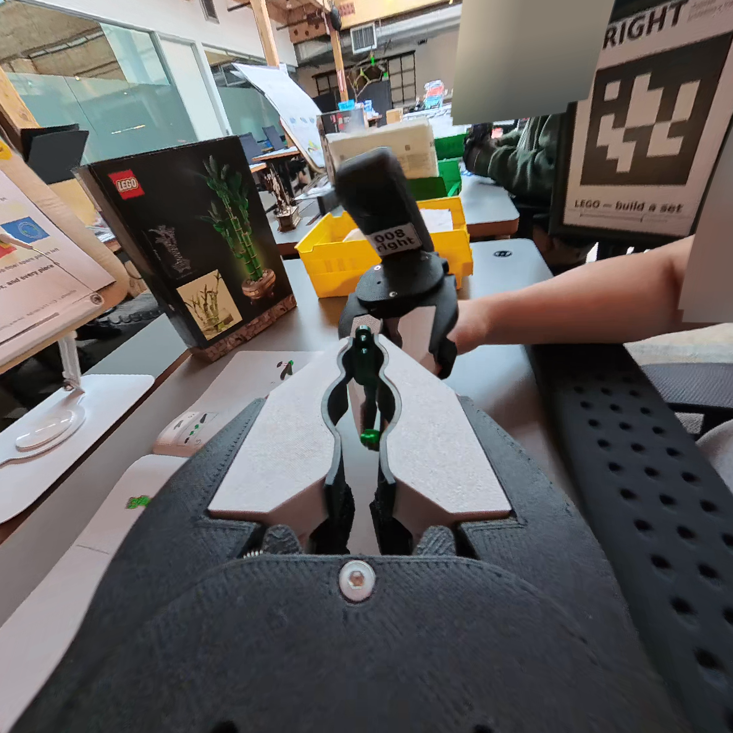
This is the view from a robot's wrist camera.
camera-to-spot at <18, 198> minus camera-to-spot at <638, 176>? -4.9 in
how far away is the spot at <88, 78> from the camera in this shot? 147.7 in
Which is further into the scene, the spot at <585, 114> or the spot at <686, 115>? The spot at <585, 114>
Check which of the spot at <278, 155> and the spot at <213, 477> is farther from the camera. The spot at <278, 155>
